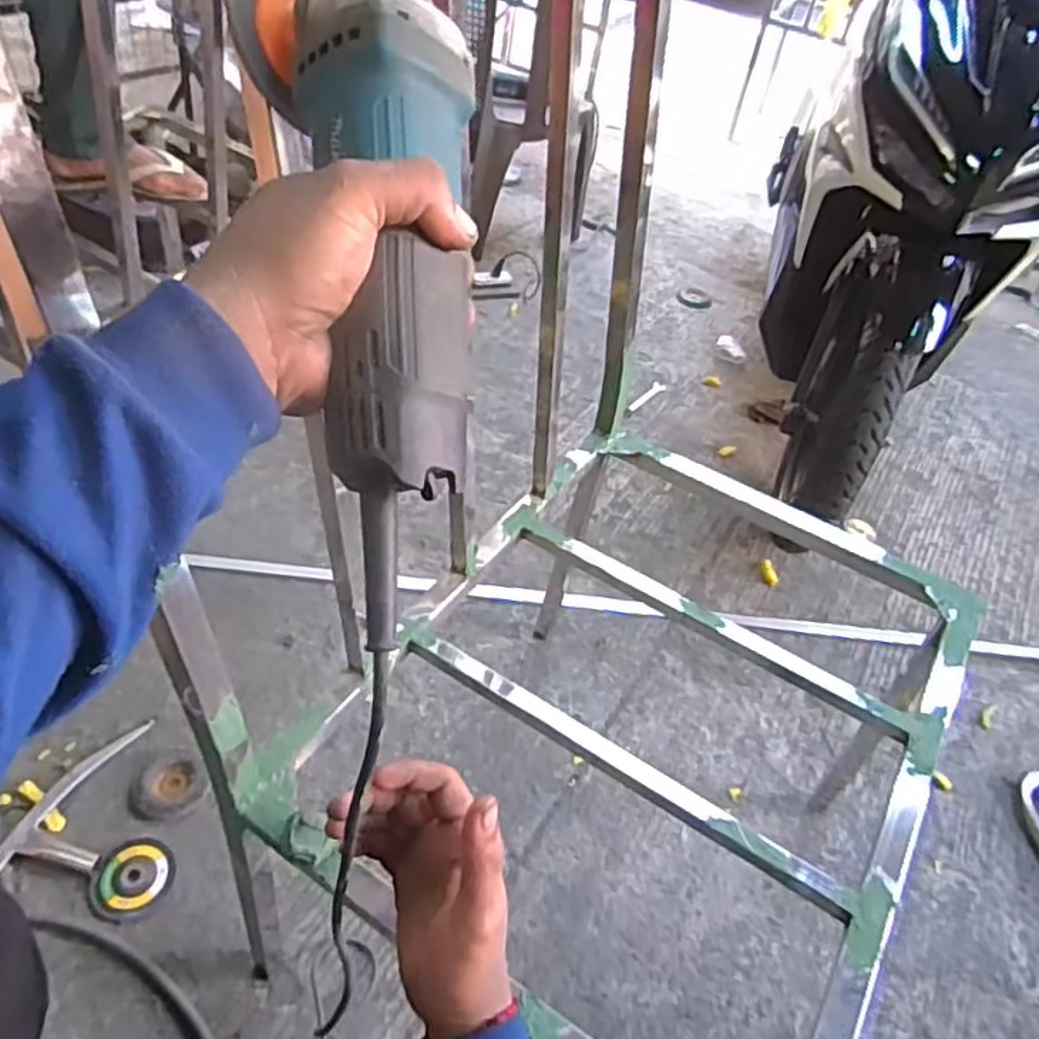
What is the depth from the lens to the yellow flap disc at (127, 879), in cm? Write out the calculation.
Opposite edges: (90, 879), (174, 879)
True size across the view ≈ 10.3 cm
Apparent size = 174 − 90 = 84 px
Focal length ≈ 800 px
Distance from the camera = focal length × true size ÷ apparent size = 800 × 10.3 ÷ 84 = 98.1 cm
